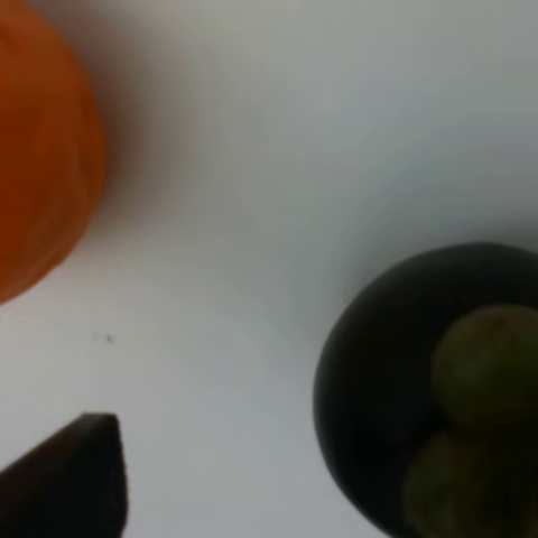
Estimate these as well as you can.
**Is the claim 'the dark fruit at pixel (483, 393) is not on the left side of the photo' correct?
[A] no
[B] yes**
[B]

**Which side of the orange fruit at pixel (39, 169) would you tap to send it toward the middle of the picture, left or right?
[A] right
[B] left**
[B]

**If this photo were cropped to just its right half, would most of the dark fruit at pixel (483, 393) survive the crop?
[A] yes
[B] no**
[A]

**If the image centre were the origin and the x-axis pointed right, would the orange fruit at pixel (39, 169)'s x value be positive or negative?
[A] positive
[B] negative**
[B]

